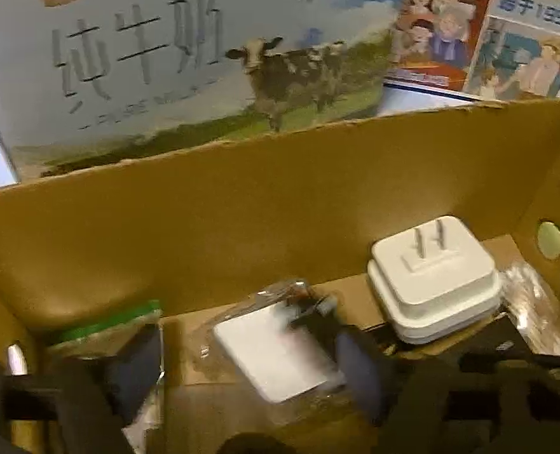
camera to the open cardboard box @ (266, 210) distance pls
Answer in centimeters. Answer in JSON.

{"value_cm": 21.3}

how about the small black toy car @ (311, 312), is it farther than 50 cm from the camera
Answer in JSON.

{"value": false}

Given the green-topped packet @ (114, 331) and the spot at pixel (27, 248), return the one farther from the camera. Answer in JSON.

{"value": "green-topped packet @ (114, 331)"}

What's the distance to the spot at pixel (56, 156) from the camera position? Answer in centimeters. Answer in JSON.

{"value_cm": 23.5}

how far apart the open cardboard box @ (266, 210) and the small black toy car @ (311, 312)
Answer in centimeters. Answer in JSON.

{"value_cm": 6.0}

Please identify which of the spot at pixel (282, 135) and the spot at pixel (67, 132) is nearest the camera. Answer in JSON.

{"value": "spot at pixel (282, 135)"}

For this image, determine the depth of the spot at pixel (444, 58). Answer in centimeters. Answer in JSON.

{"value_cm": 37.6}

